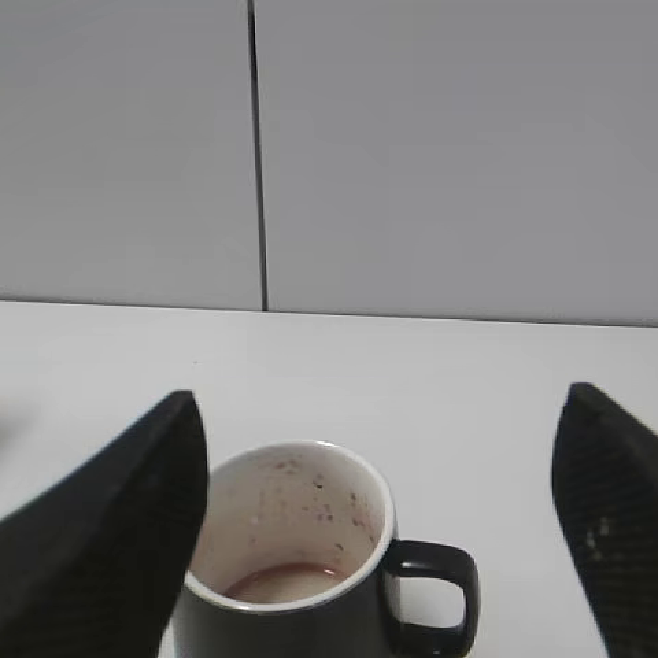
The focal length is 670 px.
Relative to the jaws and in their own frame, the black mug is 1 inch left, 6 inches down and 5 inches forward.
